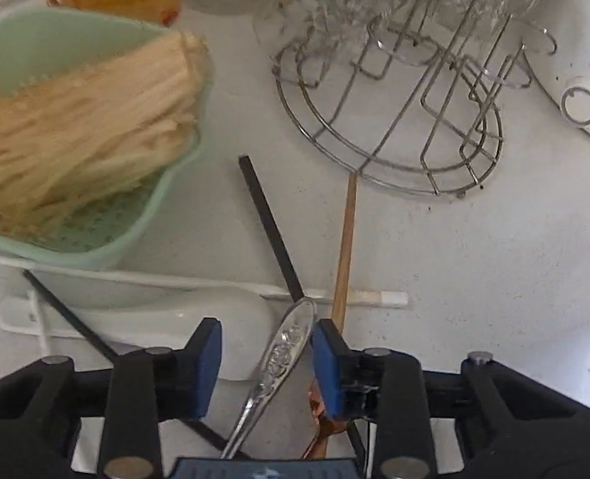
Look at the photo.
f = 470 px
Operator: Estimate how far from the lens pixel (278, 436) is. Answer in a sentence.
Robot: That's 202mm.
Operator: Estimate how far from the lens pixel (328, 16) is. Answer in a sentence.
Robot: That's 229mm.
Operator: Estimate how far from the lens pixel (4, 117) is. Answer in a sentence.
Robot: That's 172mm.
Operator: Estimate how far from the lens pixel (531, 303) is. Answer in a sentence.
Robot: That's 263mm.
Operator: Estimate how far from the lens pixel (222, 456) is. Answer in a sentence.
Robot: That's 189mm.
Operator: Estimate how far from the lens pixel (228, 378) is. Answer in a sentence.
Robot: That's 206mm.
